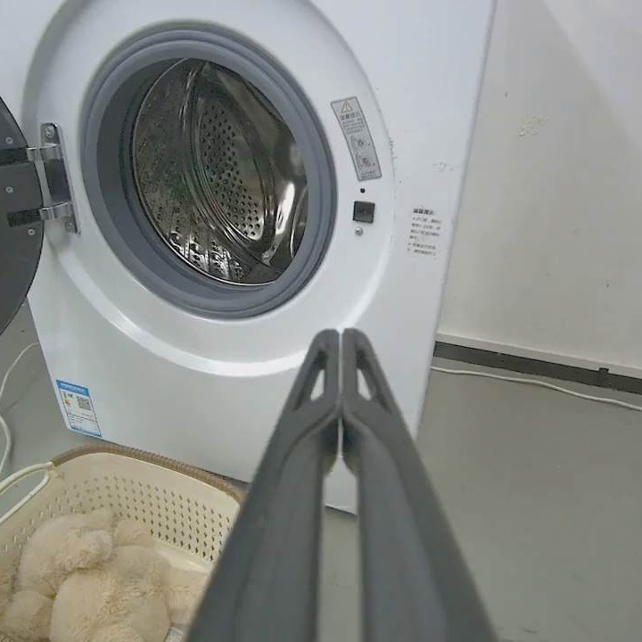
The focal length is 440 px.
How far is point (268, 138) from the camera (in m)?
0.83
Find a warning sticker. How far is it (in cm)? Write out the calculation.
Position in the image: (346, 108)
Endpoints: (344, 99), (372, 178)
Span in pixels = sqrt((372 - 344)^2 + (178 - 99)^2) = 84 px
Actual span ≈ 8.0 cm
Depth = focal length * actual span / span in pixels = 440 * 8.0 / 84 = 41.9 cm
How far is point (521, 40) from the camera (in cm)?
78.0
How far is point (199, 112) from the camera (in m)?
0.70
